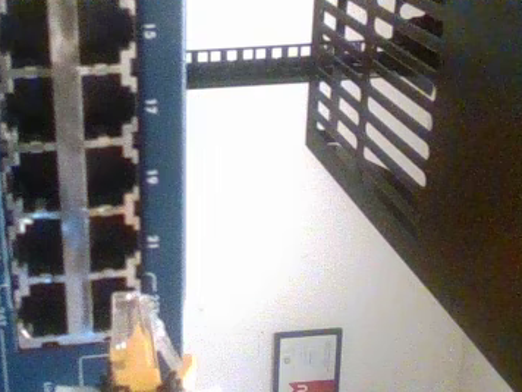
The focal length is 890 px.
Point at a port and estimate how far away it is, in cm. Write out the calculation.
Location: (109, 99)
Opposite edges: (108, 75), (111, 135)
Apparent size = √((111 - 108)² + (135 - 75)²) = 60 px
Real size ≈ 1.1 cm
Depth = focal length · real size / apparent size = 890 · 1.1 / 60 = 16.3 cm
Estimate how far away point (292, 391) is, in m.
4.319
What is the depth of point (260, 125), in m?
3.458
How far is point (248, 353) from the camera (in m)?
4.101
